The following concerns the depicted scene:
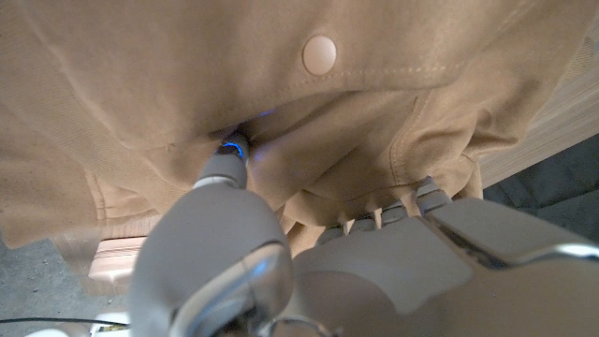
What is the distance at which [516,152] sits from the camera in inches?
14.00

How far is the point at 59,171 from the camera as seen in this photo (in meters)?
0.16

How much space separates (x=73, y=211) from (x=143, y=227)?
161 millimetres

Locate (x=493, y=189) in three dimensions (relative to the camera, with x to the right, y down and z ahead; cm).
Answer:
(47.8, 2.4, 51.3)

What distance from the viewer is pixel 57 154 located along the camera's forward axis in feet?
0.49

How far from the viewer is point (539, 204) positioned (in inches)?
17.97

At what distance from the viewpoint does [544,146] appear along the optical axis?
35.8 cm

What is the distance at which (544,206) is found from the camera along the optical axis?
0.45 meters

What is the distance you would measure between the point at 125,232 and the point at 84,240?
2.48 inches

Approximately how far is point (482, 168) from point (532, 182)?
0.20m

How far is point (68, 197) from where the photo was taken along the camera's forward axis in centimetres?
17.4

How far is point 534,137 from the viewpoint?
0.33 m

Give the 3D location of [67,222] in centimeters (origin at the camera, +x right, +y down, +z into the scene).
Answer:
(-21.1, 3.6, 18.8)

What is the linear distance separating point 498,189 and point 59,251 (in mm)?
899

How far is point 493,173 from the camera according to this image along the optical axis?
1.344 feet

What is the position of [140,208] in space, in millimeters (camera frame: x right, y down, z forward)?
(-162, 27, 211)
